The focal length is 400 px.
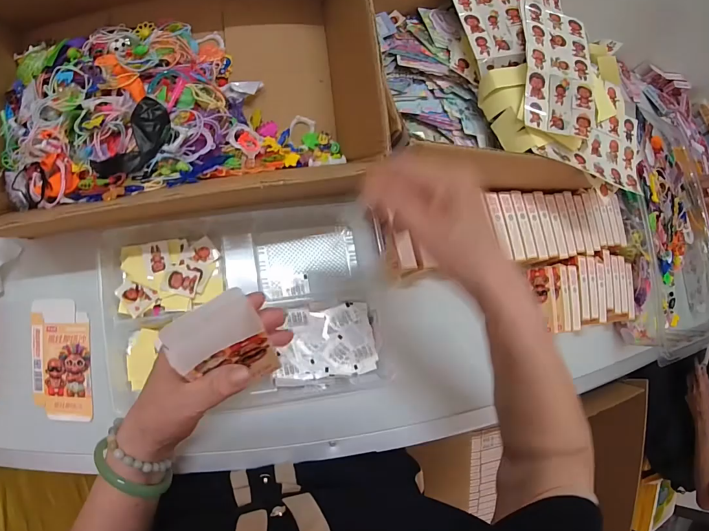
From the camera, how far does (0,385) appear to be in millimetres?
328

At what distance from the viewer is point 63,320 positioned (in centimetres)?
37.3

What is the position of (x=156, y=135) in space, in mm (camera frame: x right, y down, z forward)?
(-190, -133, 343)

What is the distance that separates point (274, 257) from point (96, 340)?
23.4cm

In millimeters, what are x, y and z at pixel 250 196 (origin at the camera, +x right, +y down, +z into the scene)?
(-91, -62, 341)

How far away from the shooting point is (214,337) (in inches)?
9.74

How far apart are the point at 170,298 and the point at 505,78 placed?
488 millimetres

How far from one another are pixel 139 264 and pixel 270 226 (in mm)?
161

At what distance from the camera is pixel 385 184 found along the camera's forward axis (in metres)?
0.271

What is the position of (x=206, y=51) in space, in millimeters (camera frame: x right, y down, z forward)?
(-169, -267, 413)

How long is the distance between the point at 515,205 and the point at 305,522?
17.36 inches

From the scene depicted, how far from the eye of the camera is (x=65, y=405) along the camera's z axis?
0.352 meters

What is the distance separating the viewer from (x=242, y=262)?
412 millimetres

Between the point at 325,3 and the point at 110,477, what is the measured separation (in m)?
0.586

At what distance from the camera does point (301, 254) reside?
1.552ft

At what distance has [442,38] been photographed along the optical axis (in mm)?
506

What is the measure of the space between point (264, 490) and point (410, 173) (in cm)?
33.3

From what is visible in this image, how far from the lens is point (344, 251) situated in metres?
0.490
